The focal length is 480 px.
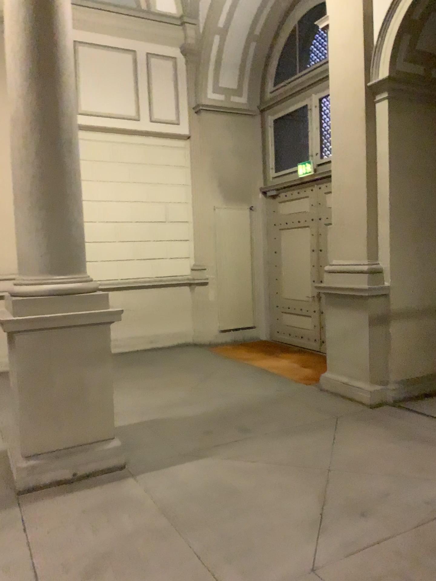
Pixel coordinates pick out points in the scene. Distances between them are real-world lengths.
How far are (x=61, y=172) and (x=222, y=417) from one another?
9.30 ft

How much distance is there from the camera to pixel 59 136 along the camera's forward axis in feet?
12.5

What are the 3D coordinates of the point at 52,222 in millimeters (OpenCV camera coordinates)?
(-1285, -482, 3775)

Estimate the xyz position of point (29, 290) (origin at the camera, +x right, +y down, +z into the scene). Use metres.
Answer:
(-1.41, 0.05, 3.65)

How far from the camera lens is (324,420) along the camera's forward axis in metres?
4.84

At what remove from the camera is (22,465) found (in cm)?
364

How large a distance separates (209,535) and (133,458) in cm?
128

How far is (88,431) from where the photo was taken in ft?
12.7

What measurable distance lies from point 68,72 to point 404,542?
13.4 feet

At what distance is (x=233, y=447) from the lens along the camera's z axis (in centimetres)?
424

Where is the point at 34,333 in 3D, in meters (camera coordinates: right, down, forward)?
(-1.37, 0.37, 3.63)

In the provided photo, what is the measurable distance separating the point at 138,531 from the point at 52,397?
48.9 inches

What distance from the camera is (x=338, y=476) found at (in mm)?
3641

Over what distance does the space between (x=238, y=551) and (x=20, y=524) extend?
1454 millimetres

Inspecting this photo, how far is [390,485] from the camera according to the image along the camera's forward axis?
137 inches

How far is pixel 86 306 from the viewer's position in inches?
151

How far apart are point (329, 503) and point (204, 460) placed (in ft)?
3.68

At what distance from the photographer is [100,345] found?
3.89 meters
